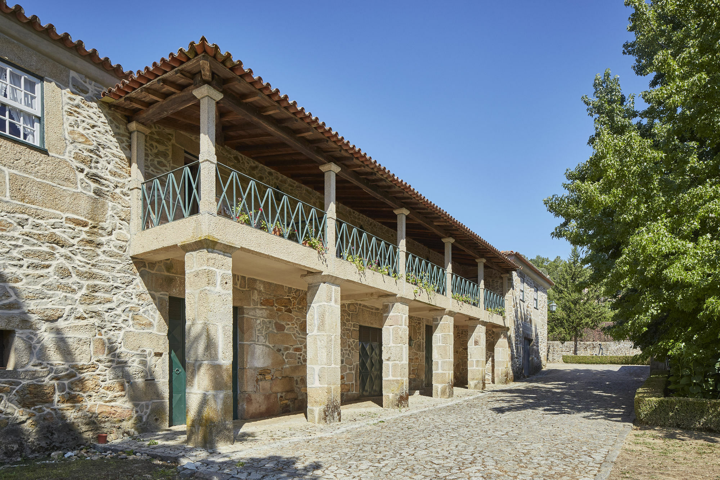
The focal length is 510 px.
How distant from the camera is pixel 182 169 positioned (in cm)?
878

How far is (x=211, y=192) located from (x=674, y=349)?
7.74 meters

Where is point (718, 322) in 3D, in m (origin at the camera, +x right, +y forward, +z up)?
(5.64, 8.05, -1.29)

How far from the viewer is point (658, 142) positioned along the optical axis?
11.5 meters

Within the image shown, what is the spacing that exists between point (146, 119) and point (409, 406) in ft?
26.9

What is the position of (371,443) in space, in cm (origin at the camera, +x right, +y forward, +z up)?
(16, 714, -283)

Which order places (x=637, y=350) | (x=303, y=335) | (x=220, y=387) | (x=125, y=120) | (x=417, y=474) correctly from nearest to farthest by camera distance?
(x=417, y=474)
(x=220, y=387)
(x=125, y=120)
(x=303, y=335)
(x=637, y=350)

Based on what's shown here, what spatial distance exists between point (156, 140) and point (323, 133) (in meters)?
2.66

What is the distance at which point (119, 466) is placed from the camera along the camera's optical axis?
5.48 meters

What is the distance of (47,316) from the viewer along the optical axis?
636 centimetres

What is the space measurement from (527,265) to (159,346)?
17.6 metres

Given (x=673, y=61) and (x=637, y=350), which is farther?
(x=637, y=350)

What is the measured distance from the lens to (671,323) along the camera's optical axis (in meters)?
9.58

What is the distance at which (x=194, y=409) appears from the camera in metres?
6.35

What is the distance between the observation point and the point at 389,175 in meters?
10.1

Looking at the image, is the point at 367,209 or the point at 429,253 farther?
the point at 429,253

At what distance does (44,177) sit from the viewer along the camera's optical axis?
21.5 ft

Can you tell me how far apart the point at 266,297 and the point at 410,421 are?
3523mm

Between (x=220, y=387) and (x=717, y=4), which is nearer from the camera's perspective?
(x=220, y=387)

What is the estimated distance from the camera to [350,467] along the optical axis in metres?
5.66

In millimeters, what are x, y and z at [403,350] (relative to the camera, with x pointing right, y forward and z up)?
(957, 11203, -2410)

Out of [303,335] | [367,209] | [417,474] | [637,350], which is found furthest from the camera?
[637,350]

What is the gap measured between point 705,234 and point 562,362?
86.9 feet
